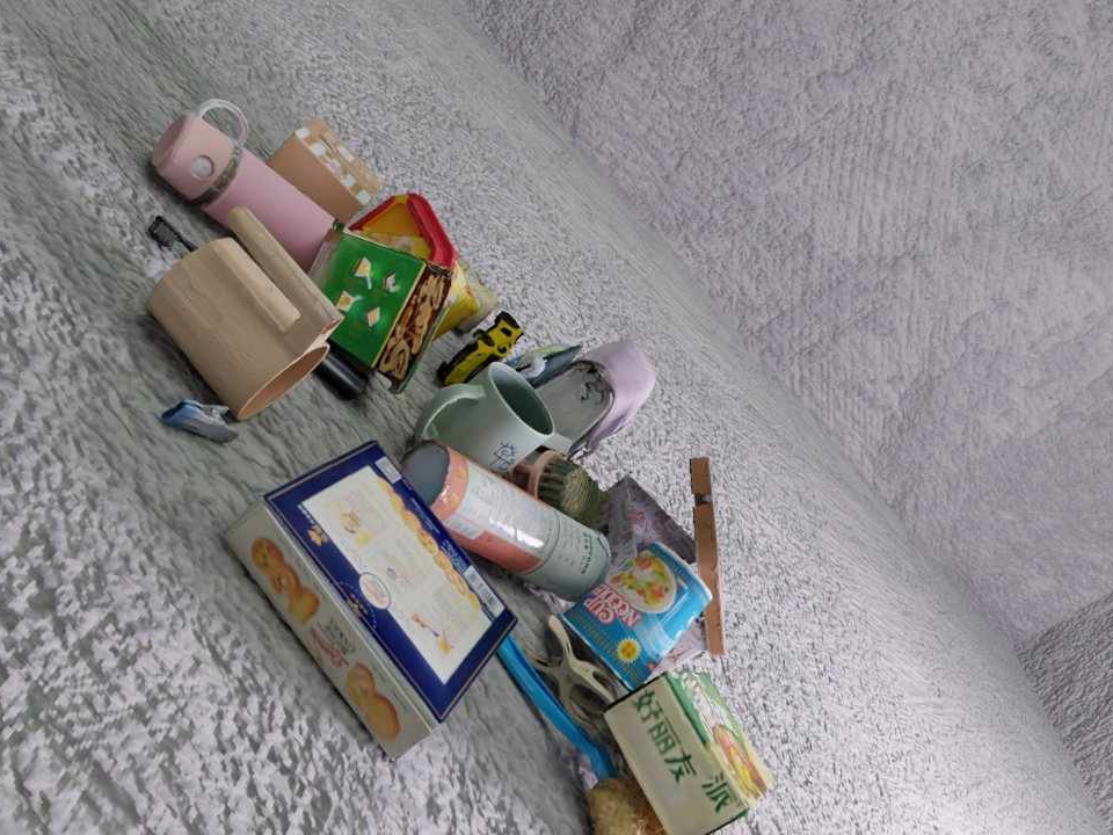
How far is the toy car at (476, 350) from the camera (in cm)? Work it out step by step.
Endpoints: (440, 382), (517, 322)
Actual size ≈ 10.4 cm
Size in pixels = √((517 − 440)² + (382 − 322)²) = 98 px
Focal length ≈ 1060 px
Depth = focal length × actual size ÷ size in pixels = 1060 × 10.4 ÷ 98 = 112.5 cm
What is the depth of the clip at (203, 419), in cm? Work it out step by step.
Endpoints: (163, 412), (236, 438)
Actual size ≈ 5.1 cm
Size in pixels = √((236 − 163)² + (438 − 412)²) = 77 px
Depth = focal length × actual size ÷ size in pixels = 1060 × 5.1 ÷ 77 = 70.2 cm
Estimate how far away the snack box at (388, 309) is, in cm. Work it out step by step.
Endpoints: (309, 272), (434, 330)
Actual size ≈ 11.9 cm
Size in pixels = √((434 − 309)² + (330 − 272)²) = 138 px
Depth = focal length × actual size ÷ size in pixels = 1060 × 11.9 ÷ 138 = 91.4 cm
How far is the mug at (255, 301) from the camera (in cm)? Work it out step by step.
Endpoints: (186, 255), (298, 384)
Actual size ≈ 11.9 cm
Size in pixels = √((298 − 186)² + (384 − 255)²) = 171 px
Depth = focal length × actual size ÷ size in pixels = 1060 × 11.9 ÷ 171 = 73.8 cm
